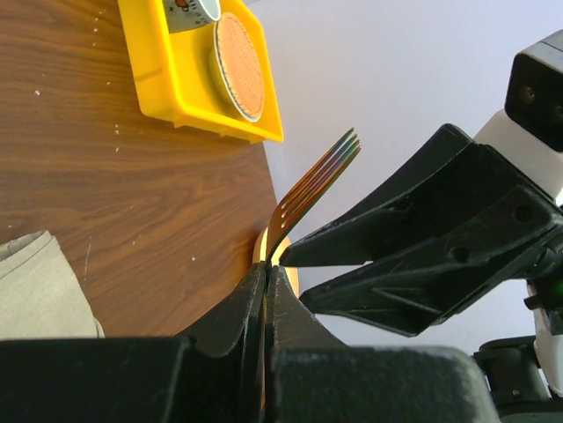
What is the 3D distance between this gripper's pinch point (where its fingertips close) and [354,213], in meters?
0.07

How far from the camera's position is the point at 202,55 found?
1.823 feet

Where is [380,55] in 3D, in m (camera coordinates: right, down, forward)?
(0.196, -0.332, 0.714)

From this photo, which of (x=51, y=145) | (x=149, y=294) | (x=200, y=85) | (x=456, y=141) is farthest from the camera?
(x=200, y=85)

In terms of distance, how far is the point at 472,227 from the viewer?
0.16 meters

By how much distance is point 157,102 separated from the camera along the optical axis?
0.38 metres

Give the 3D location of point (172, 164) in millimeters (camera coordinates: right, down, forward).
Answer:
(-147, -64, 439)

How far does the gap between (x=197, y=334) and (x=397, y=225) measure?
15.3cm

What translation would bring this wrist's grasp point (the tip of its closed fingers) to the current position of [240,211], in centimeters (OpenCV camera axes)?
(-7.4, -2.9, 45.7)

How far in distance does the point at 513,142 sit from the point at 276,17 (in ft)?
2.36

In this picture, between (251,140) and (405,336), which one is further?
(251,140)

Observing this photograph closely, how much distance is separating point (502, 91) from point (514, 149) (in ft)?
2.02

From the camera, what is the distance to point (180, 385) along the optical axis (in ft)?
0.12

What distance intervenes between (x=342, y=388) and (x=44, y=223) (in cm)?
30.8

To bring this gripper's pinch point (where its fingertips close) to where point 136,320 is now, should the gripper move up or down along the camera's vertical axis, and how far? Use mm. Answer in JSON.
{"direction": "down", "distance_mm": 81}

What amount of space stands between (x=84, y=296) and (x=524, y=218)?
11.66 inches

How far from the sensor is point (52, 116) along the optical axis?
28.9 cm

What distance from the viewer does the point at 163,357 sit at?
3.3 centimetres

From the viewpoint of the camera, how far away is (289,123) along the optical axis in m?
0.80

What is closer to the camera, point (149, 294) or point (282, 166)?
point (149, 294)

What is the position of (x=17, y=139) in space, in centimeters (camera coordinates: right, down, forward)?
(-20.6, -5.7, 25.8)

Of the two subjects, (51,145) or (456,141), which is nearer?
(456,141)

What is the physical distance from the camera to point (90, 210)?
1.015ft

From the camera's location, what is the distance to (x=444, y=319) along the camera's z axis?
0.19 metres

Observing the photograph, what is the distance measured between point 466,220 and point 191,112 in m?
0.31

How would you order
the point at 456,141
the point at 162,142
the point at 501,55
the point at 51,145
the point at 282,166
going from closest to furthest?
the point at 456,141 → the point at 51,145 → the point at 162,142 → the point at 501,55 → the point at 282,166

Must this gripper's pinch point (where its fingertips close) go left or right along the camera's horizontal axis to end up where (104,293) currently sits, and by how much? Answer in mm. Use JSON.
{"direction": "left", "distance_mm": 158}
